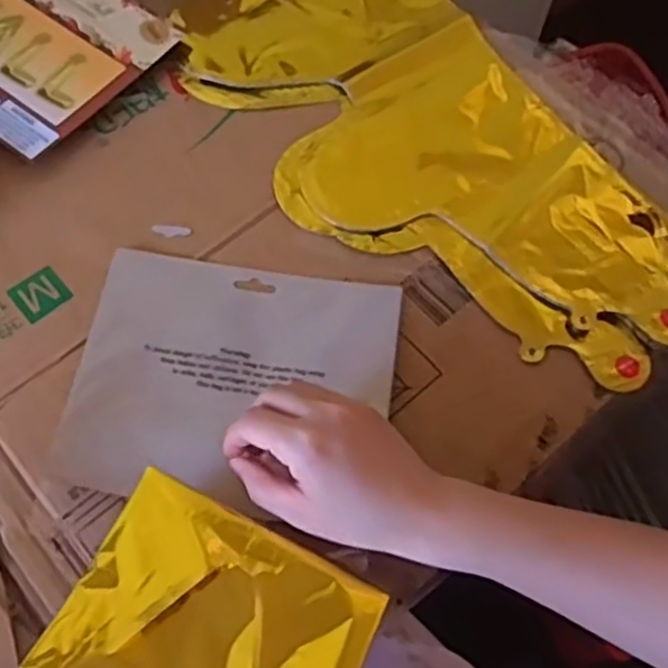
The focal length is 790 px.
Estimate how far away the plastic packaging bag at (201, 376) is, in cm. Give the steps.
Opposite edges: (75, 371), (388, 414)
Actual size ≈ 19.5 cm
Size in pixels = √((388 − 75)² + (414 − 371)²) = 316 px
Depth = focal length × actual size ÷ size in pixels = 790 × 19.5 ÷ 316 = 48.8 cm
